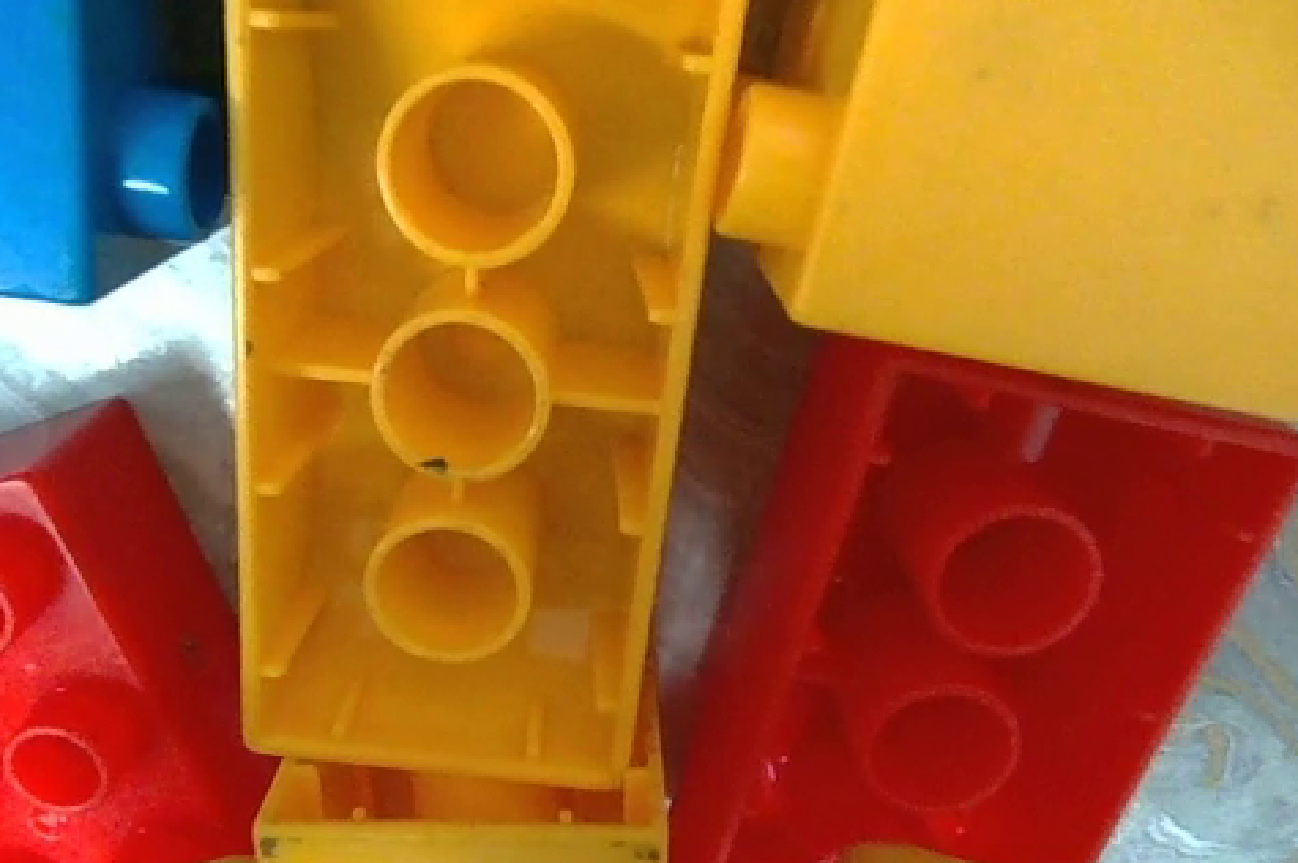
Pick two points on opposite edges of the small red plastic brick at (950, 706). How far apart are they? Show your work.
Real span ~ 3.6 cm
Edges: (722, 622), (1138, 775)
Span in pixels = sqrt((1138 - 722)**2 + (775 - 622)**2) = 443 px
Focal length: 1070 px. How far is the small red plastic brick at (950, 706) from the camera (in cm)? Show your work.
Depth = focal length * real span / span in pixels = 1070 * 3.6 / 443 = 8.7 cm
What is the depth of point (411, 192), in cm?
6.9
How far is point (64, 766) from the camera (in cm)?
9.1
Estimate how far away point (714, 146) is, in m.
0.07
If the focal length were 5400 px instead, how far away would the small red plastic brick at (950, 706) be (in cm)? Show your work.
Depth = focal length * real span / span in pixels = 5400 * 3.6 / 443 = 43.9 cm
